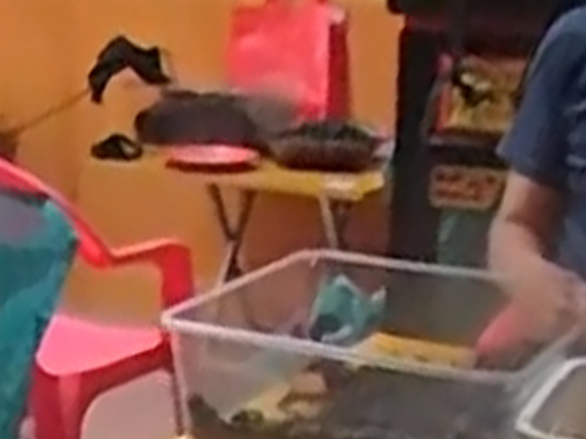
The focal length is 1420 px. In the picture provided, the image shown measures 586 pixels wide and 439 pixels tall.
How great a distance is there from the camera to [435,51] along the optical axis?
2072 millimetres

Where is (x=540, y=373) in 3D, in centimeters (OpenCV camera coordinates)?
(19.1, 12.0, 111.8)

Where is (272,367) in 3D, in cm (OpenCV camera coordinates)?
(-1.5, 11.3, 108.1)

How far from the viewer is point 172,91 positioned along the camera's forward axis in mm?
2944

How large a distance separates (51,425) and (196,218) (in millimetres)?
866

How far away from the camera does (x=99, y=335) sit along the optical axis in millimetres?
2510

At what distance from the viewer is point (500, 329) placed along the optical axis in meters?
1.693

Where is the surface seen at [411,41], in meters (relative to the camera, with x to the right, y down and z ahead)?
(0.170, -0.256, 2.107)

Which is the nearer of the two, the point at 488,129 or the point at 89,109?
the point at 488,129

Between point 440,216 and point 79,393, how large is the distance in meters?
0.625

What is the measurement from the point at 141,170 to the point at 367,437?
1768mm

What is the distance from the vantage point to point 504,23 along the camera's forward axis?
2033 mm

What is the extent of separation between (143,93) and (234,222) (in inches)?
13.87

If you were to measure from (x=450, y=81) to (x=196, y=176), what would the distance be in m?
0.813

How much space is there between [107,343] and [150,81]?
0.648 metres

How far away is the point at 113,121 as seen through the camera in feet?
9.547

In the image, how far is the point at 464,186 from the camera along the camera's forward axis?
2.130 m

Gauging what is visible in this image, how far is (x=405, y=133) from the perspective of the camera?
86.40 inches

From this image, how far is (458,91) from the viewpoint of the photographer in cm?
206.6
